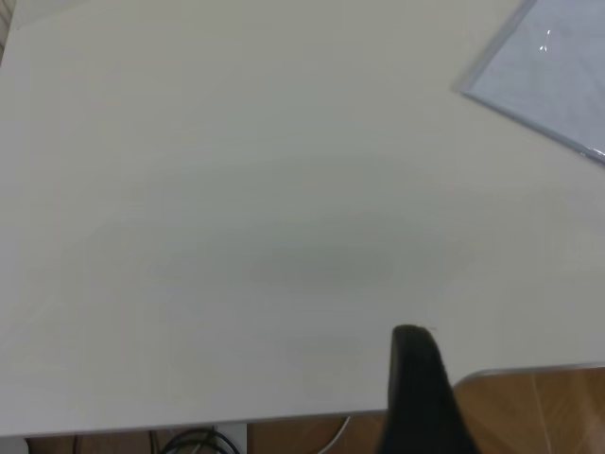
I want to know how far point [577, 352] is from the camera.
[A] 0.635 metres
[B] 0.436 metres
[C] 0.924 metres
[B] 0.436 metres
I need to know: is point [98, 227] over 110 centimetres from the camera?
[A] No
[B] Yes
[A] No
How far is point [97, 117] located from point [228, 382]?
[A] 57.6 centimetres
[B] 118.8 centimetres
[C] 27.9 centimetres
[C] 27.9 centimetres
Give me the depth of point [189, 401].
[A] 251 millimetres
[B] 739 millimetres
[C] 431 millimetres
[C] 431 millimetres
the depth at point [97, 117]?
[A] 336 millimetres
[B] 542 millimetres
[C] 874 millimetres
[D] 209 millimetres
[B] 542 millimetres
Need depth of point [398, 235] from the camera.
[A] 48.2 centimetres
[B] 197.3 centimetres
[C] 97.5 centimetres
[A] 48.2 centimetres
